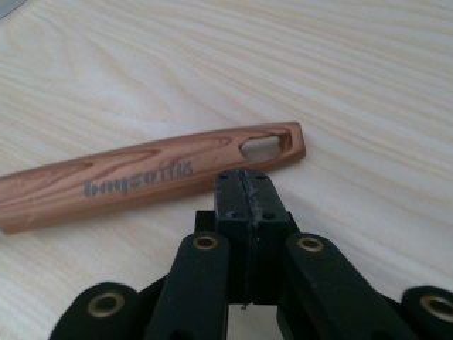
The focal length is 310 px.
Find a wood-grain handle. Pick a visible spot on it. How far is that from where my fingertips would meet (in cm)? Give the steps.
Where the fingertips would meet: pixel (233, 193), depth ≈ 11.2 cm
Wood-grain handle: pixel (129, 177), depth ≈ 11.2 cm
Forward = object depth − fingertip depth = 11.2 − 11.2 = 0.0 cm
Right of the fingertips ≈ -3.8 cm
Down from the fingertips ≈ -0.6 cm
Total distance = √(forward² + right² + down²) = √(0.0² + (-3.8)² + (-0.6)²) = 3.8 cm
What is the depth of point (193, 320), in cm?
5.0
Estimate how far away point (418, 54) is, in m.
0.154
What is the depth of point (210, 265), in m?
0.064
